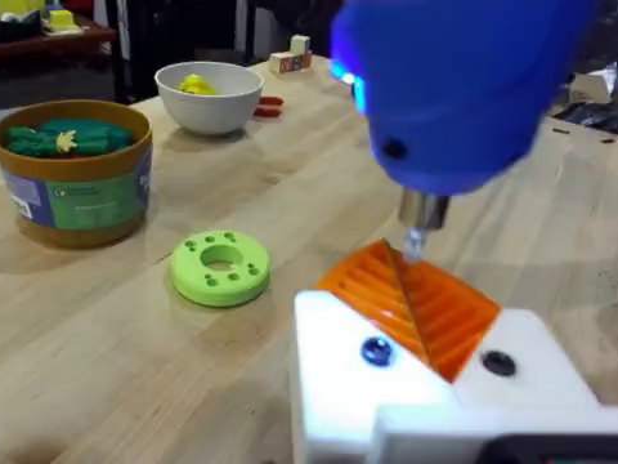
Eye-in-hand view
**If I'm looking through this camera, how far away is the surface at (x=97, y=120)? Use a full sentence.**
In camera coordinates, the surface at (x=97, y=120) has a depth of 47.3 cm.

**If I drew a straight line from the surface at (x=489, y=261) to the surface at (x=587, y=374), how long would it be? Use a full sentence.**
A straight line from the surface at (x=489, y=261) to the surface at (x=587, y=374) would be 14.2 cm long.

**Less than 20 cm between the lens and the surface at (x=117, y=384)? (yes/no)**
no

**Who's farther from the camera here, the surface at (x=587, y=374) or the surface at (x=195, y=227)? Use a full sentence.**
Of the surface at (x=587, y=374) and the surface at (x=195, y=227), the one with the larger depth is the surface at (x=195, y=227).

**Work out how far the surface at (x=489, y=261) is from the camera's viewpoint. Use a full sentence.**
The surface at (x=489, y=261) sits 49.9 cm from the camera.

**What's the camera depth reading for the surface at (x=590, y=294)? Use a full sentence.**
As far as I can tell, the surface at (x=590, y=294) is 47.5 cm from the camera.

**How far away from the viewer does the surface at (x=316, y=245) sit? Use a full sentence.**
The surface at (x=316, y=245) is at a depth of 48.3 cm.

